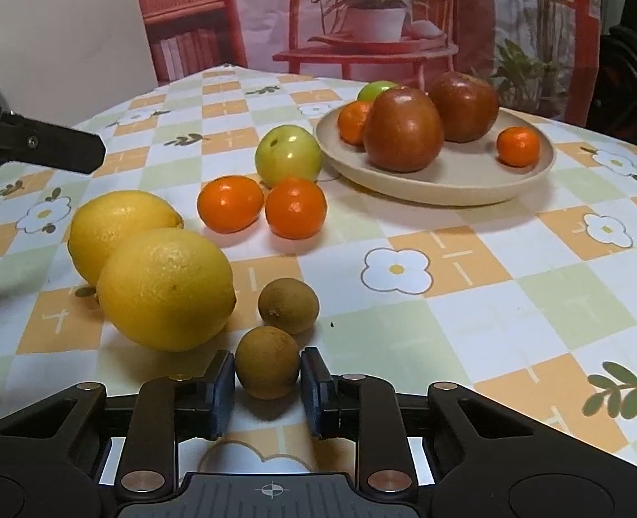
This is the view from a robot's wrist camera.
1. At which pixel can you see a small brown round fruit, and how far away, in centimeters?
(x=267, y=357), 13.5 cm
2. am i right that the spot at pixel (x=84, y=273) is further from camera than the pale wall panel
Reply YES or NO.
NO
3. Guess how far the spot at pixel (x=205, y=347) is from the lens. [centimeters] Leave out the unit.
18.9
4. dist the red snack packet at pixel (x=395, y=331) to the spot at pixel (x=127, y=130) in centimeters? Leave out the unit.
Not in frame
